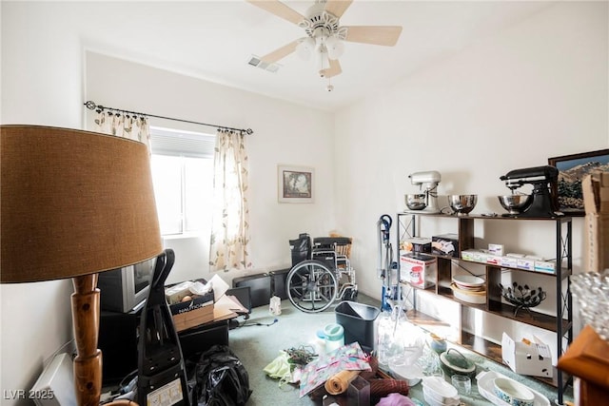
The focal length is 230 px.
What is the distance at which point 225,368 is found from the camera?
4.98 feet

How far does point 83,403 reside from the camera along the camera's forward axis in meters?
0.75

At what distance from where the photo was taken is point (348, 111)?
3.60 metres

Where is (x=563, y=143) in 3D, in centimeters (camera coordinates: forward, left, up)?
(172, -197, 46)

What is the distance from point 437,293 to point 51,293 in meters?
3.03

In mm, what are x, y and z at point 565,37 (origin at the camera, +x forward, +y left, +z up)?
(1699, -1966, 1246)

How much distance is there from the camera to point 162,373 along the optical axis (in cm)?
127

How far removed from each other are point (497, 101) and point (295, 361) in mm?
2877

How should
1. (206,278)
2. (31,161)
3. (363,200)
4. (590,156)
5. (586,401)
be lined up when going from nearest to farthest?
1. (586,401)
2. (31,161)
3. (590,156)
4. (206,278)
5. (363,200)

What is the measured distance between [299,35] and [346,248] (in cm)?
255

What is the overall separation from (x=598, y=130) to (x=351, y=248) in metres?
2.64

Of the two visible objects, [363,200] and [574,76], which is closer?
[574,76]

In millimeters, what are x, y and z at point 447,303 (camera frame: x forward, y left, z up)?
(2338, -1483, -1044)

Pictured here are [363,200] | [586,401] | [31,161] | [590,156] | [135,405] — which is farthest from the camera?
[363,200]

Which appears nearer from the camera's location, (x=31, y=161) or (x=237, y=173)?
(x=31, y=161)

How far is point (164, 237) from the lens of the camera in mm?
2621

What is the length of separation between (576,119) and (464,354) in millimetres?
2046

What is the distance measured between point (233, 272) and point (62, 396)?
1985mm

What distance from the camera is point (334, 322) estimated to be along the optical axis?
8.36 ft

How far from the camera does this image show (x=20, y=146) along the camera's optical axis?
504 millimetres

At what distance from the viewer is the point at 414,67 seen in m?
2.56

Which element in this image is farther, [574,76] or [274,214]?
[274,214]

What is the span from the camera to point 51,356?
4.43 feet
